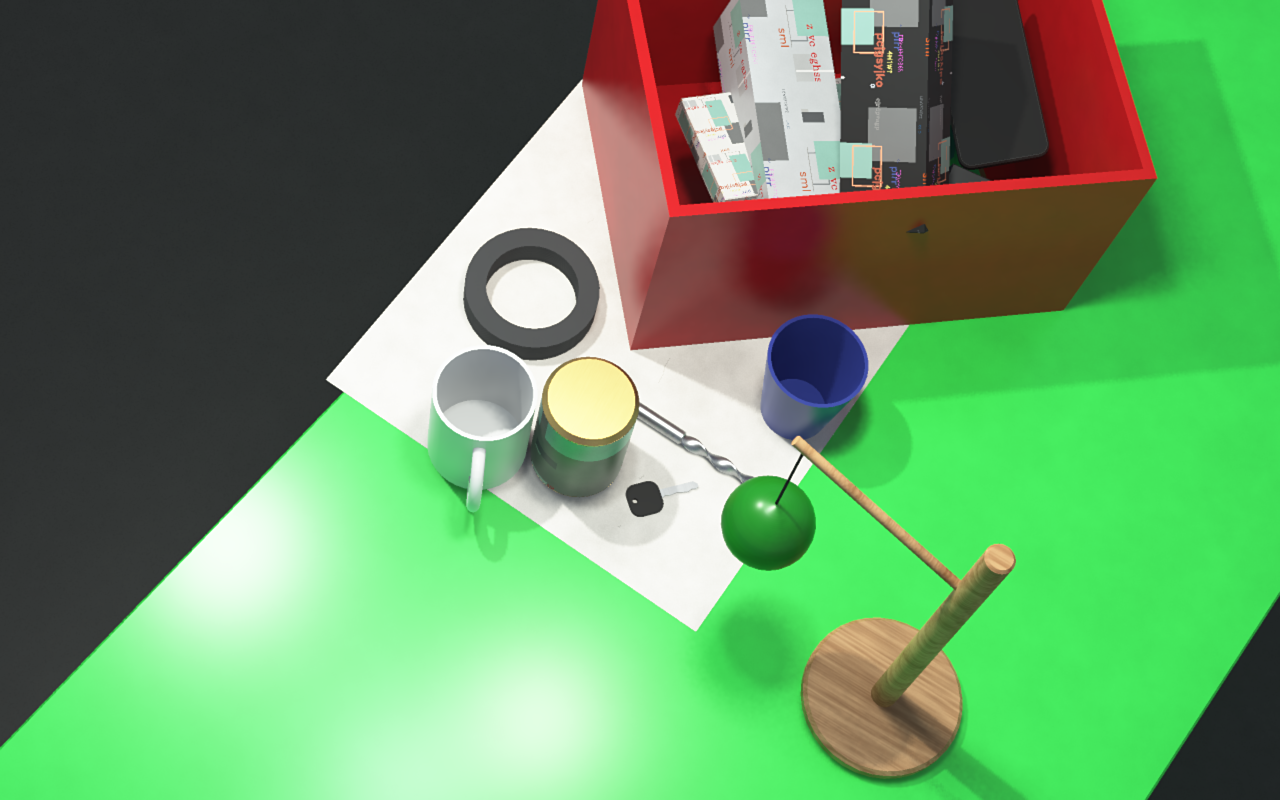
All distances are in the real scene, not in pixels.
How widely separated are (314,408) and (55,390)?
0.327m

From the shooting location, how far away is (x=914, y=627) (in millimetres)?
1567

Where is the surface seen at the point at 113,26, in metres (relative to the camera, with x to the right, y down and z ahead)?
(-0.734, -0.521, 2.792)

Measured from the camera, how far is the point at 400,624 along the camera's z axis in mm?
1523

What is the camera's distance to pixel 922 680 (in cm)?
154.6

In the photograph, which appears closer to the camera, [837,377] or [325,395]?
[837,377]

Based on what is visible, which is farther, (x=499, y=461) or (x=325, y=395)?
(x=325, y=395)

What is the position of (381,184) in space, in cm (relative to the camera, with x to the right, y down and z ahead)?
(-35.4, -29.5, 274.4)

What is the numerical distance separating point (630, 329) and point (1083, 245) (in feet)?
1.216

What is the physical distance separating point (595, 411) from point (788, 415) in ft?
0.565

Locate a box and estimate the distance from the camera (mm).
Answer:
[782, 93], 1574 mm

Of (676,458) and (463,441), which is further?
(676,458)

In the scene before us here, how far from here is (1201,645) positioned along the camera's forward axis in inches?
63.21

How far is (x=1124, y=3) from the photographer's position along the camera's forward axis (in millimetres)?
1868

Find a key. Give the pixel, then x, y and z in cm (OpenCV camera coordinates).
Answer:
[652, 496], at (1.0, 7.7, 159.1)

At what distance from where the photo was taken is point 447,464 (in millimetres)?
1551

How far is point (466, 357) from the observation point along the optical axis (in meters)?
1.528

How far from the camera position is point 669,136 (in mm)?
1735

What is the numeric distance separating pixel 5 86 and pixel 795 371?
60.08 inches
